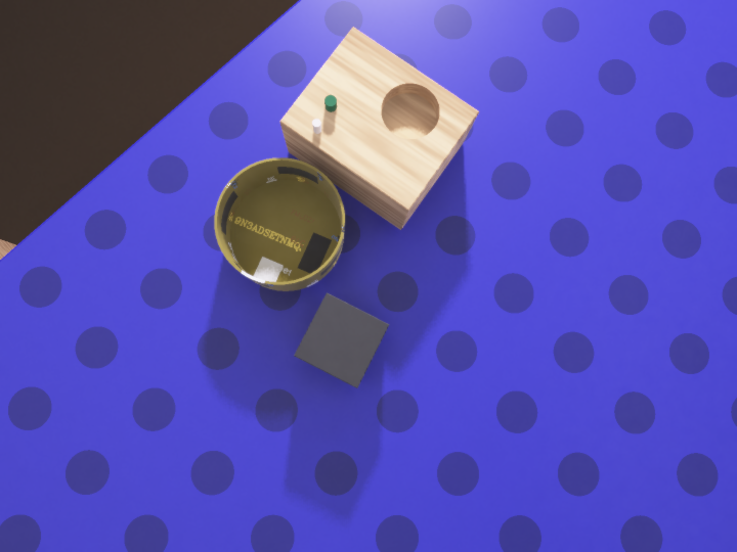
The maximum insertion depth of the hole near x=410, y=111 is 0.5 inches.
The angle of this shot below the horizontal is 81 deg.
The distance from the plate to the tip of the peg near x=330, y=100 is 0.3 inches.
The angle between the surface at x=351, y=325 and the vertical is 90 deg.
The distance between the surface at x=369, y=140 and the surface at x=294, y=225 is 2.6 inches.
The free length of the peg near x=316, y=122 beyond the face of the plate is 0.4 inches.
